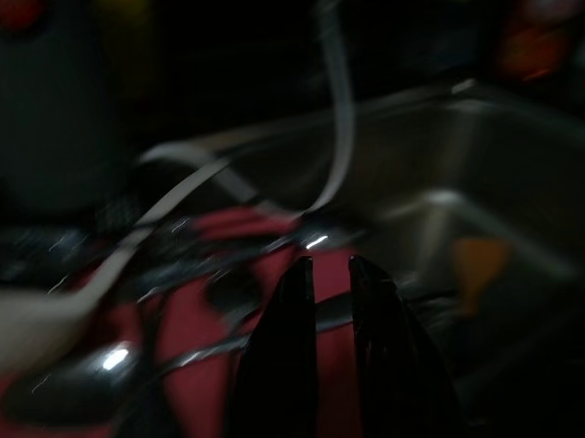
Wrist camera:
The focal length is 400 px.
Looking at pixel column 136, row 371 and pixel column 265, row 237, the one further back is pixel column 265, row 237.
Checking pixel column 104, row 179 against pixel column 143, row 41, the farther from the camera turns out to be pixel column 143, row 41.
Pixel column 299, row 265 appears at a camera distance of 11 centimeters.
Of pixel column 39, row 411 and pixel column 434, row 192, the camera is closer to pixel column 39, row 411.
The real-world distance between pixel column 434, row 192 and pixel column 39, row 411 is approximately 66 centimeters.
